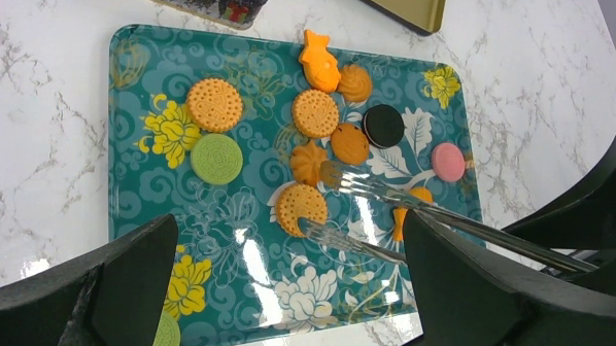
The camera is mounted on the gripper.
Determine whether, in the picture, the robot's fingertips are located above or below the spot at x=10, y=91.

below

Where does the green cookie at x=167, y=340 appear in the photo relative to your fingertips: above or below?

below

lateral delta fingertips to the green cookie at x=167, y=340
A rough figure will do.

9 centimeters to the left

